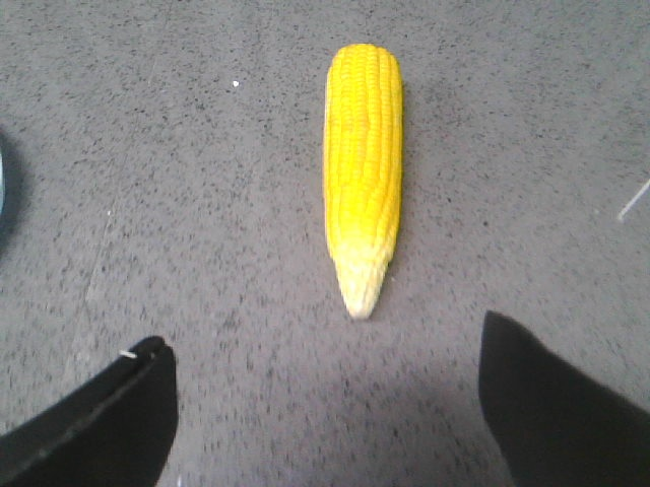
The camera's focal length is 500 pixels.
### Determine the physical width of the corn at (362, 141).
4 centimetres

### Give me the depth of the corn at (362, 141).
29 centimetres

